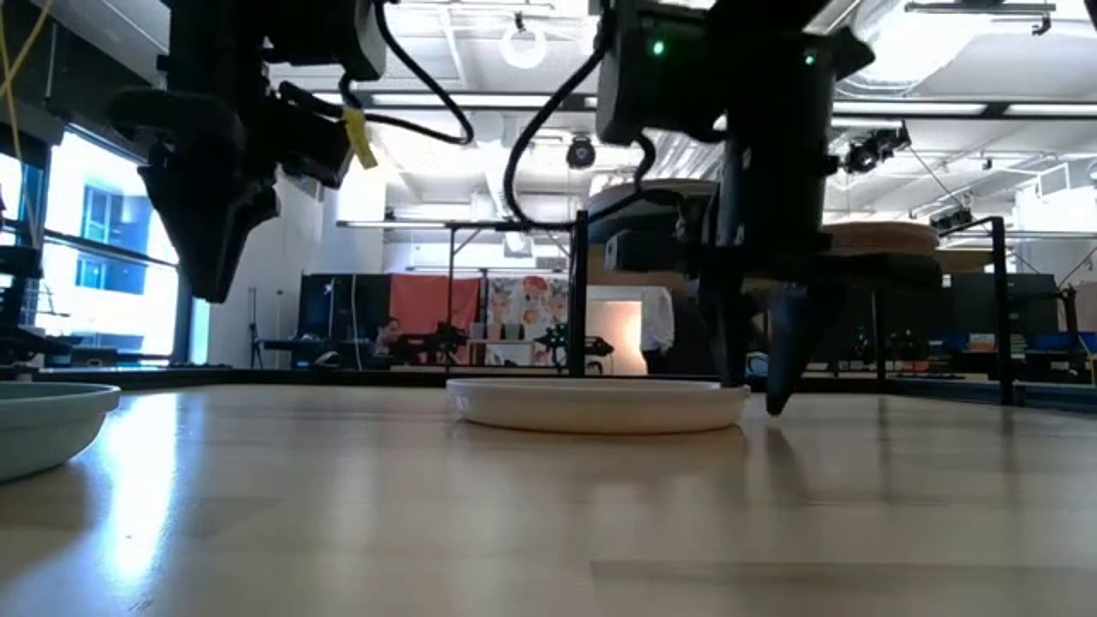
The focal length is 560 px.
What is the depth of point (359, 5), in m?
0.34
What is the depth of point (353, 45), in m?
0.35
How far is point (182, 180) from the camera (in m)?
0.32
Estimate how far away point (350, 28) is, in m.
0.34
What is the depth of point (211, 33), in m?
0.34
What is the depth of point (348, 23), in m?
0.34
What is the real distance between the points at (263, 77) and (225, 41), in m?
0.03
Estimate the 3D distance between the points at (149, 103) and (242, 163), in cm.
6.7
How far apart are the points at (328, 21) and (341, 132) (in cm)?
6.5
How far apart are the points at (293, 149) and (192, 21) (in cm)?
9.4
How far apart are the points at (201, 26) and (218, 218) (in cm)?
12.0
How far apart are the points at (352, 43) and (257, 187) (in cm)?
10.8
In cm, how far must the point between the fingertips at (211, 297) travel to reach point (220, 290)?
1.4
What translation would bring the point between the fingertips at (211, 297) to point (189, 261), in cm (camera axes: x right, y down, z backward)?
0.0, -2.1, 2.2
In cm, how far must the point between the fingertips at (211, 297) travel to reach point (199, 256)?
3.3
